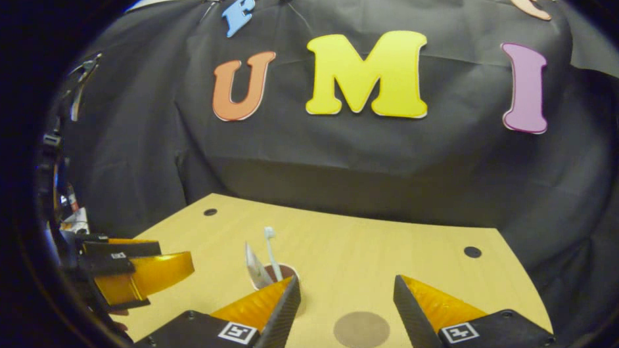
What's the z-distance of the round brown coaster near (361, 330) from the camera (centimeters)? approx. 24.3cm
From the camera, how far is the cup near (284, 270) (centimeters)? approx. 32.8cm
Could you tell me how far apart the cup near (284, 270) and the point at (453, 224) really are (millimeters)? approx. 534mm
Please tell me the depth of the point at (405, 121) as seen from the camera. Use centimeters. approx. 52.3cm
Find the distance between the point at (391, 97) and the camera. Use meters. approx. 0.523m
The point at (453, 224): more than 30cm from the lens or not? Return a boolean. true
